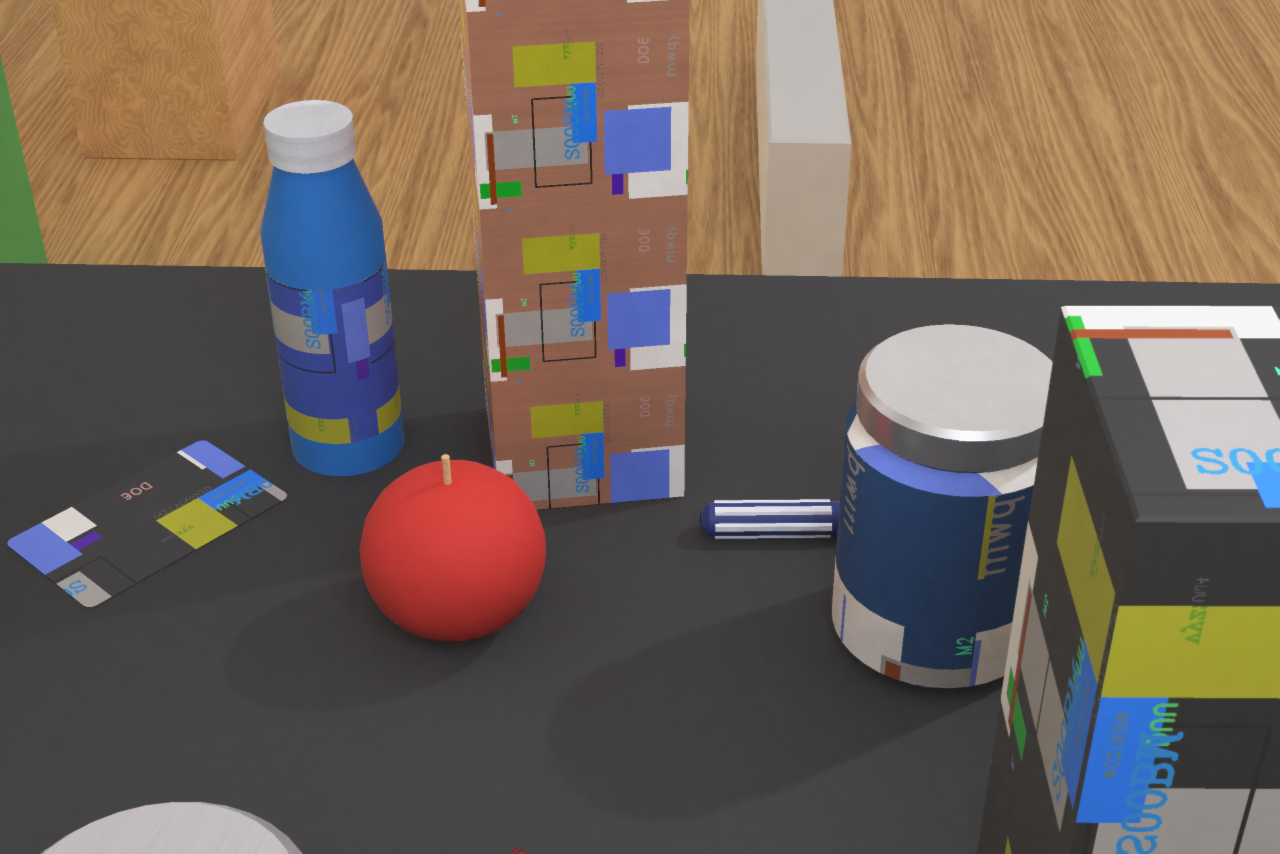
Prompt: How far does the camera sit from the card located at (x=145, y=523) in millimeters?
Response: 639 millimetres

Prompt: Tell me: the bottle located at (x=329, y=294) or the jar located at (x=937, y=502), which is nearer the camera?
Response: The jar

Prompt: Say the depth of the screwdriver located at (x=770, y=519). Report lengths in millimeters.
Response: 623 millimetres

